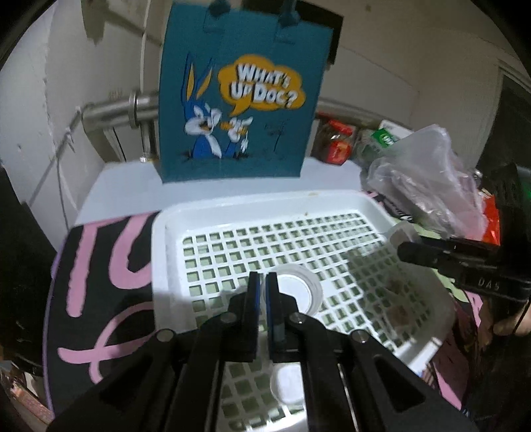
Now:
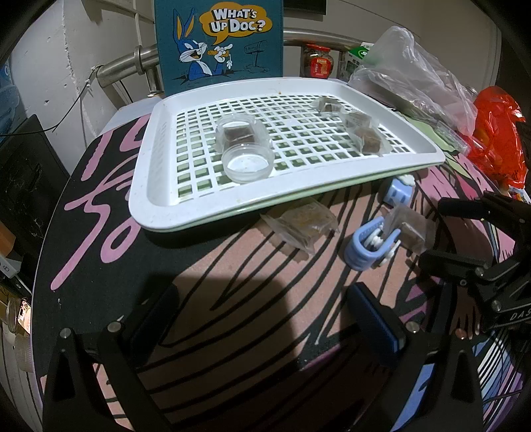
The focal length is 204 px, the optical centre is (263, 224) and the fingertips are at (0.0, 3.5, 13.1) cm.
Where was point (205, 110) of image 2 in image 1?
[218, 236]
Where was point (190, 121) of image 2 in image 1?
[201, 256]
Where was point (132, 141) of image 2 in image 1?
[125, 268]
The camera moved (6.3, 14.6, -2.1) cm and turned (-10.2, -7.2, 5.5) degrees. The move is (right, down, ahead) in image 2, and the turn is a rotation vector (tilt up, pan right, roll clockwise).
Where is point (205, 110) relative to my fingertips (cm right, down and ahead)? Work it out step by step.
In image 1: (218, 236)
Lens distortion: too large to triangulate
Depth by eye ≈ 25.1 cm
Right of the camera ≈ -8.3 cm
Down from the camera ≈ -16.4 cm
From the fingertips = (right, down, depth) - fingertips = (-8.3, -16.4, 25.1) - (0.0, 3.5, 13.1) = (-8.3, -19.9, 12.0) cm
Between the fingers? no
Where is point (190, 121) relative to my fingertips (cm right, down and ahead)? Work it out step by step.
In image 1: (201, 256)
Lens distortion: too large to triangulate
Depth by eye ≈ 22.8 cm
Right of the camera ≈ -9.4 cm
Down from the camera ≈ -13.3 cm
From the fingertips = (right, down, depth) - fingertips = (-9.4, -13.3, 22.8) - (0.0, 3.5, 13.1) = (-9.4, -16.8, 9.7) cm
Between the fingers? no
